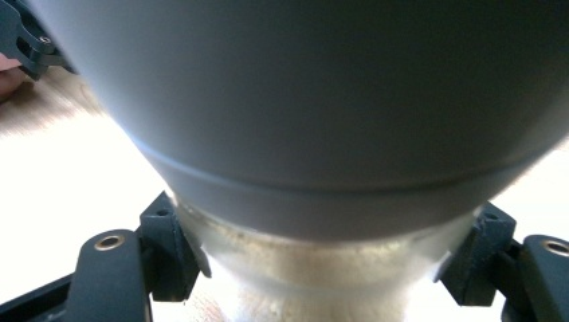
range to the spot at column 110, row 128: 7.7 inches.
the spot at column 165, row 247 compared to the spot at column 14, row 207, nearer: The spot at column 165, row 247.
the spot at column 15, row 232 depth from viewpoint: 5.9 inches.
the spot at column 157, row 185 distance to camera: 6.7 inches.
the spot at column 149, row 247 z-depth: 2.7 inches.
